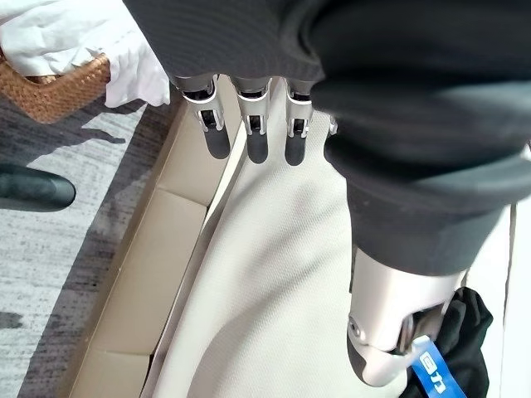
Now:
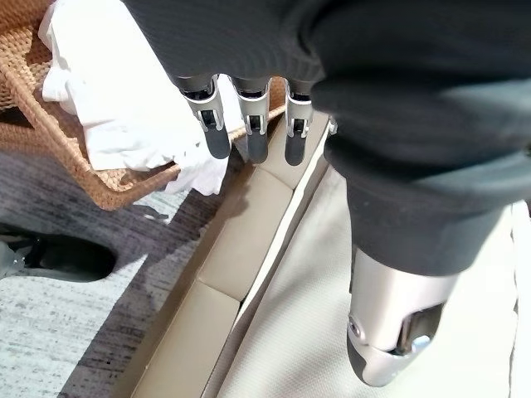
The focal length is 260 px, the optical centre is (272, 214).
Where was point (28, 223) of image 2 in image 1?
out of view
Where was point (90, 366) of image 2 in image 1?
[76, 289]
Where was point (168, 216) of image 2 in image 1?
[125, 140]
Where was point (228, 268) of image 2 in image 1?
[189, 174]
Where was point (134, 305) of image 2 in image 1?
[109, 231]
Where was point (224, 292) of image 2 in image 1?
[189, 198]
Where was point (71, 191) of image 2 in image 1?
[9, 117]
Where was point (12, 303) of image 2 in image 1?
out of view
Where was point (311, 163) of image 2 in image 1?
hidden
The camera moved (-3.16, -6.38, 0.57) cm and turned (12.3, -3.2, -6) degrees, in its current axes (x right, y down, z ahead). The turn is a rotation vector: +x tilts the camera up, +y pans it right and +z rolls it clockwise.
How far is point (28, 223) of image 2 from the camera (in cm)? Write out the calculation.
In image 1: out of view, so can't triangulate
Estimated depth: about 42.3 cm
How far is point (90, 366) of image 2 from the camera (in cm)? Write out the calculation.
In image 1: (76, 289)
Lens distortion: small
With the camera's turn undone = (76, 289) rotated by (-12.3, 3.2, 6) degrees = (74, 328)
Parallax in y = 328 - 366 = -38 px
Pixels from centre = 328 - 214 = 114 px
Depth = (focal length * move down - pixels from centre * move ahead) / parallax = (260 * (-6.38) - 114 * 0.57) / (-38) = (-1658.8 - 64.98) / (-38) = -1723.78 / (-38) = 45.4 cm
